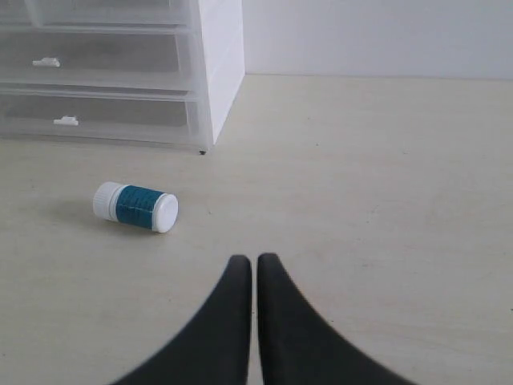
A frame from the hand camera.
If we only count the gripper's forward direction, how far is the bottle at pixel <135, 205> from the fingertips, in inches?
9.0
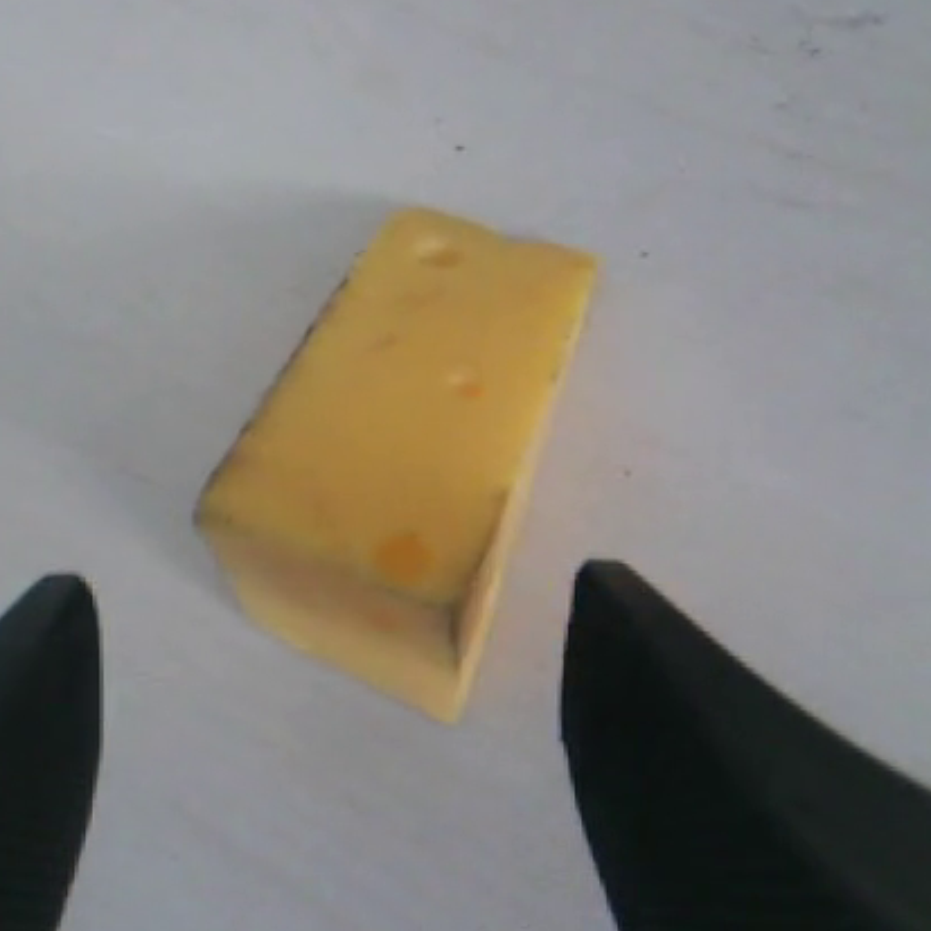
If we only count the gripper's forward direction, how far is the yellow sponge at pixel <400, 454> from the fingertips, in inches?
0.7
